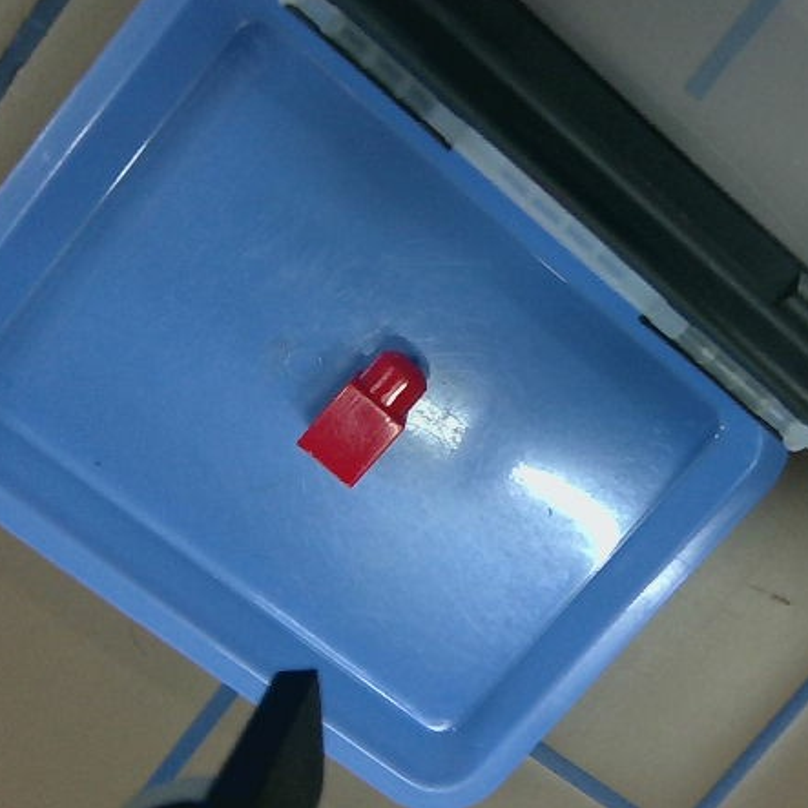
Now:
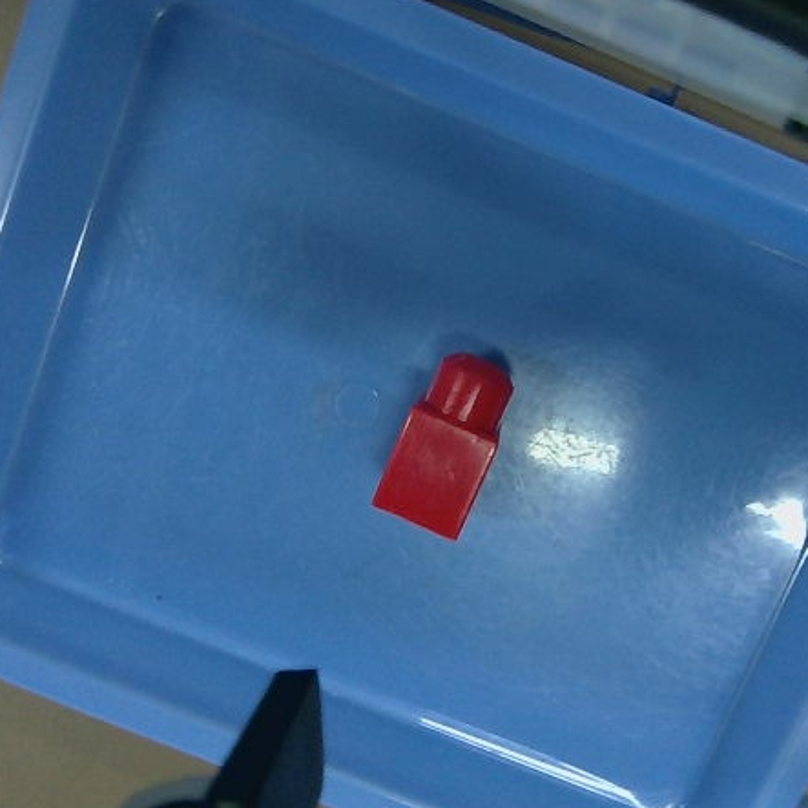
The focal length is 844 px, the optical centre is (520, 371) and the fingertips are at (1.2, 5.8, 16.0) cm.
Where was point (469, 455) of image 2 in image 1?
[380, 429]
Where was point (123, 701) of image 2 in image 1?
[48, 534]
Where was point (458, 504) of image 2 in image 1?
[361, 462]
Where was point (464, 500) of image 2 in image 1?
[366, 460]
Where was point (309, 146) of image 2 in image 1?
[328, 161]
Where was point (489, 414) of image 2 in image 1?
[404, 404]
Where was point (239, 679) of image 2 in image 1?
[144, 543]
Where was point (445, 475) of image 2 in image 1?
[358, 438]
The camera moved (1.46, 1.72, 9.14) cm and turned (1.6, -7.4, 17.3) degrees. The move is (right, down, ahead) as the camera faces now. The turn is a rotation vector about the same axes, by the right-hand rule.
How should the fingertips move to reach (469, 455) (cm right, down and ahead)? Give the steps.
Match in image 1: (380, 429)
Lens distortion: small
With the camera's turn undone = (380, 429) rotated by (-1.6, 7.4, -17.3) degrees = (515, 474)
Parallax in x = 515 - 469 = 46 px
Pixels from centre = 515 - 520 = -5 px
Depth = (focal length * move right - pixels from centre * move ahead) / parallax = (844 * 1.46 - (-5) * 9.14) / 46 = (1232.24 - (-45.7)) / 46 = 1277.94 / 46 = 27.8 cm
Right of the camera = (x - centre x) * depth / focal length = (469 - 520) * 27.8 / 844 = -1.7 cm
Down from the camera = (y - centre y) * depth / focal length = (455 - 371) * 27.8 / 844 = 2.8 cm
From the fingertips = (right, down, depth) - fingertips = (-1.7, 2.8, 27.8) - (1.2, 5.8, 16.0) = (-2.9, -3.0, 11.8) cm
Between the fingers? no
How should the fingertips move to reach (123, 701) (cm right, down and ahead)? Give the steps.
Match in image 1: (48, 534)
Lens distortion: small
With the camera's turn undone = (48, 534) rotated by (-1.6, 7.4, -17.3) degrees = (246, 660)
Parallax in x = 246 - 123 = 123 px
Pixels from centre = 246 - 520 = -274 px
Depth = (focal length * move right - pixels from centre * move ahead) / parallax = (844 * 1.46 - (-274) * 9.14) / 123 = (1232.24 - (-2504.36)) / 123 = 3736.6 / 123 = 30.4 cm
Right of the camera = (x - centre x) * depth / focal length = (123 - 520) * 30.4 / 844 = -14.3 cm
Down from the camera = (y - centre y) * depth / focal length = (701 - 371) * 30.4 / 844 = 11.9 cm
From the fingertips = (right, down, depth) - fingertips = (-14.3, 11.9, 30.4) - (1.2, 5.8, 16.0) = (-15.5, 6.1, 14.4) cm
Between the fingers? no
